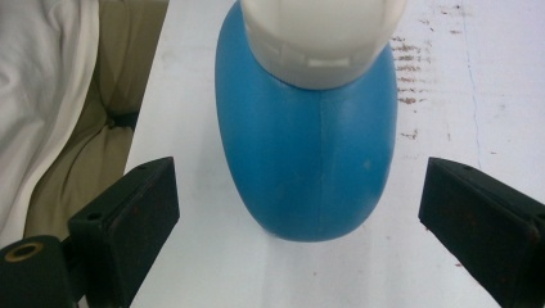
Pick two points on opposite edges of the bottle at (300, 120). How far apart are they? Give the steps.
Actual size ≈ 4.8 cm
Edge pixels: (219, 120), (395, 120)
Size in the image = 395 - 219 = 176 px
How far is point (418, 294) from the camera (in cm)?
21.0
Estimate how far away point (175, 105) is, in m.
0.25
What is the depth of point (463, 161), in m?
0.24
